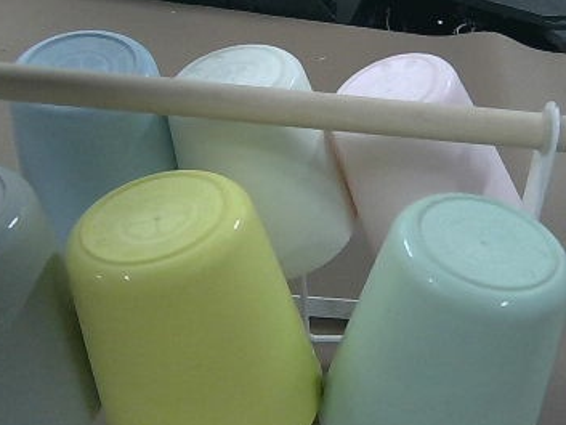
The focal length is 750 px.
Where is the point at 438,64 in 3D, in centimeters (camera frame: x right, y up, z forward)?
(6.4, 6.1, 30.1)

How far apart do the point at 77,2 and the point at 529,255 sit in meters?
0.613

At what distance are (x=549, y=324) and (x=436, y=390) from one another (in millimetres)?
38

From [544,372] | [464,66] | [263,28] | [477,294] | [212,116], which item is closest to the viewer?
[477,294]

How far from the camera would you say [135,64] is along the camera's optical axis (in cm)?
29.9

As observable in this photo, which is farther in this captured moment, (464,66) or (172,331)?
(464,66)

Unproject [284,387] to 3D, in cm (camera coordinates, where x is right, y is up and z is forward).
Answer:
(0.1, -5.6, 24.6)

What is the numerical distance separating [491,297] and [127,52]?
0.180 metres

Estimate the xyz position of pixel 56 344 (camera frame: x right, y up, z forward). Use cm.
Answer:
(-6.9, -4.0, 24.2)

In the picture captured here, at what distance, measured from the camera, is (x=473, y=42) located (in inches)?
26.88

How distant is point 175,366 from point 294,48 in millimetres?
490

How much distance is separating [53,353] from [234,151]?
0.097m

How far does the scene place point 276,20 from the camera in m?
0.719

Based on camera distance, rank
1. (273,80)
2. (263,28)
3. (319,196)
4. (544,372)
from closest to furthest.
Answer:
(544,372)
(273,80)
(319,196)
(263,28)

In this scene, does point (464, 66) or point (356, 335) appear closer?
point (356, 335)

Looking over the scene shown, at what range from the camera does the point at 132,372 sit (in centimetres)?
22.9

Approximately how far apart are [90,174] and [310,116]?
96 mm

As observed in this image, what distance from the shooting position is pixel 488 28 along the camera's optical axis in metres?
0.727

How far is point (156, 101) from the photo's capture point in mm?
260

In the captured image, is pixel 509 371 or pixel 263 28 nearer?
pixel 509 371

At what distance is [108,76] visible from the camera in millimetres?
262

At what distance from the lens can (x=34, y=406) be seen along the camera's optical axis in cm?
24.4

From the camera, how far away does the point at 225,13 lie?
2.373 feet
